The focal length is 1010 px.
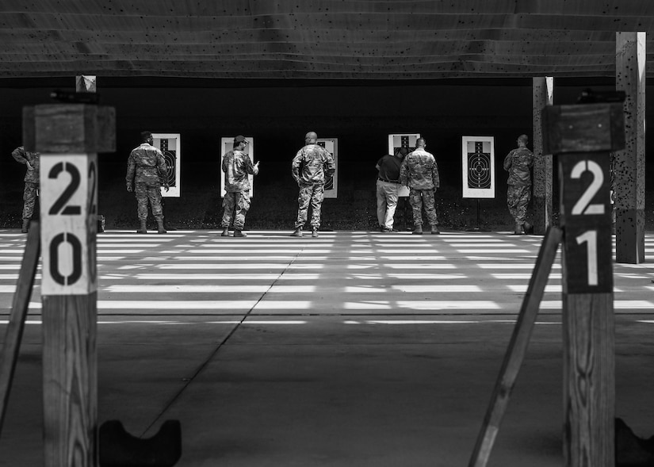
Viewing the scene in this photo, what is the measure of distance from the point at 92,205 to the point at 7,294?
25.3 ft

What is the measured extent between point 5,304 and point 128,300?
118 centimetres

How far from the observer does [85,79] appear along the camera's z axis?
19453mm

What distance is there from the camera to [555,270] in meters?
13.3

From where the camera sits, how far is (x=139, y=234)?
71.9 ft

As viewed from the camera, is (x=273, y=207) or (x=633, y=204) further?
(x=273, y=207)

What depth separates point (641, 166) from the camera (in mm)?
14391

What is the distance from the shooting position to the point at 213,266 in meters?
14.0

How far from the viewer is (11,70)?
1229cm

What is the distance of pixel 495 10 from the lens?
8.20 m

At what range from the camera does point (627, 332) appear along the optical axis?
24.8 ft

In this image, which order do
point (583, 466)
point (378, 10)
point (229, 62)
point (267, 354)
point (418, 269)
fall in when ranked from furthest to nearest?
point (418, 269) > point (229, 62) > point (378, 10) > point (267, 354) > point (583, 466)

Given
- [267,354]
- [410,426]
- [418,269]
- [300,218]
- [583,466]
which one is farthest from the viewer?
[300,218]

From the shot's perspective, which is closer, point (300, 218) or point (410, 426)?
point (410, 426)

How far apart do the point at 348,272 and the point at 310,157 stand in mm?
7721

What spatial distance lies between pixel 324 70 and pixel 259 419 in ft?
26.5

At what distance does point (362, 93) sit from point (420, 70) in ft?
38.4

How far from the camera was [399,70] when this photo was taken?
12336 millimetres

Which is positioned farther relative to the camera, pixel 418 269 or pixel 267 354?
pixel 418 269

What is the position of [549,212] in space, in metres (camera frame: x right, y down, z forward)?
(4.57, -0.42, 20.69)

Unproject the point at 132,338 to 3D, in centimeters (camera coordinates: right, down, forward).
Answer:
(-142, 77, 740)

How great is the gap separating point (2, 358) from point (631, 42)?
38.4ft

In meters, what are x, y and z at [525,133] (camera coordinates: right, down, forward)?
(4.71, -2.38, 24.00)
